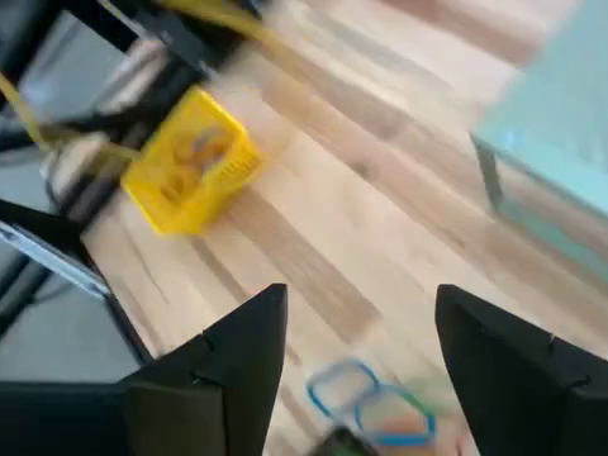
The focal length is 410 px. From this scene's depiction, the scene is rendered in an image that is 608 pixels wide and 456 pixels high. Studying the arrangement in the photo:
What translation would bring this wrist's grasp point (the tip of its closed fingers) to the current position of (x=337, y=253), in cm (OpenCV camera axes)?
(1.9, 0.7, 31.4)

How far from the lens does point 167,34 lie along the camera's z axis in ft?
1.963

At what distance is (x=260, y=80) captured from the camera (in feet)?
1.757

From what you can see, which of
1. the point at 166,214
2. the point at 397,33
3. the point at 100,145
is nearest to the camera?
the point at 397,33

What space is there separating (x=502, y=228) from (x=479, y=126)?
140mm

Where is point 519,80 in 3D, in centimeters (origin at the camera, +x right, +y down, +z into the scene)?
(13.3, -9.1, 24.6)

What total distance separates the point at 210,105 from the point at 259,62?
0.339 feet

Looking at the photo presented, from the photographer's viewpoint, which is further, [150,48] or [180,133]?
[150,48]

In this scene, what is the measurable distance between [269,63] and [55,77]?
0.545 m

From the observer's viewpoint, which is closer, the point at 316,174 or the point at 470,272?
the point at 470,272

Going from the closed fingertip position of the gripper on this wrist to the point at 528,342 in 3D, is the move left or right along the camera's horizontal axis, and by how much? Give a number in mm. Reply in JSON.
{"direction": "right", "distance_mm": 23}

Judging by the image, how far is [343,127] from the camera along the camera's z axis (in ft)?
1.505

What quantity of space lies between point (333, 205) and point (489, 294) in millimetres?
178

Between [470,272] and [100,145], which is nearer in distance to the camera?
[470,272]

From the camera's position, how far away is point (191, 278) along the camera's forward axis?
0.501 metres

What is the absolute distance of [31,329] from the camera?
612 millimetres

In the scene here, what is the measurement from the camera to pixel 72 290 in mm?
593

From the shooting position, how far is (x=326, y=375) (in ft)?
1.292

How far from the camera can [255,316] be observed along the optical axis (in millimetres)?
85

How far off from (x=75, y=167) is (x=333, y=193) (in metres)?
0.437

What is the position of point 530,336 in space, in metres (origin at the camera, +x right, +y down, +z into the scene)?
(0.041, 0.019, 0.071)

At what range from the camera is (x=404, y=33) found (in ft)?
1.489

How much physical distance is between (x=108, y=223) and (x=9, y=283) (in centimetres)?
19.6

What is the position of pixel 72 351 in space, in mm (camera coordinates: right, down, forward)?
(-309, 165, 560)

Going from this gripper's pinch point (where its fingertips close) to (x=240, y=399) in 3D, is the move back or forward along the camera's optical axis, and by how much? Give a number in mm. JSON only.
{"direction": "back", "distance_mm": 40}

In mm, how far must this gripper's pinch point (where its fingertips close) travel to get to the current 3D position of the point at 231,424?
53

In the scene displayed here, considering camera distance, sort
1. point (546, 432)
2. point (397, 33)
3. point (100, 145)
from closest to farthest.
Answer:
point (546, 432) < point (397, 33) < point (100, 145)
